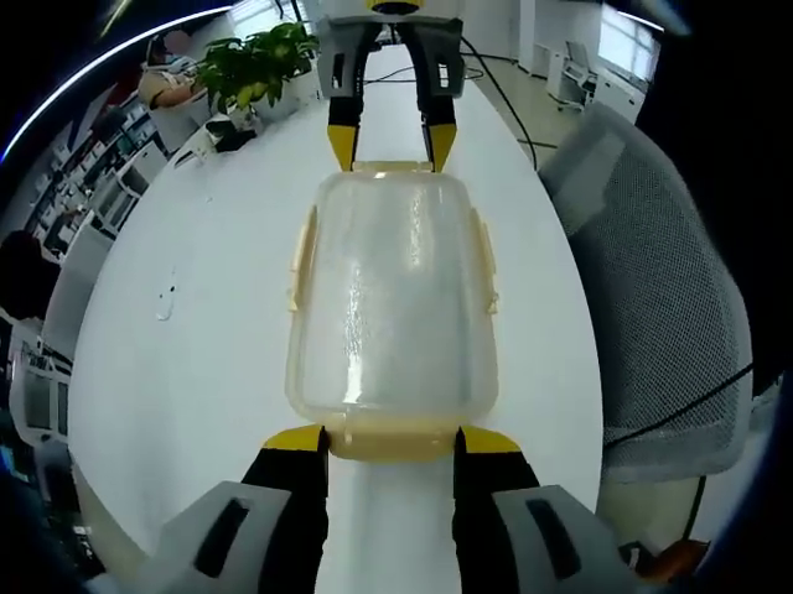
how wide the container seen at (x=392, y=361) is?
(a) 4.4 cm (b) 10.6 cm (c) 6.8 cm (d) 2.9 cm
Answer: (b)
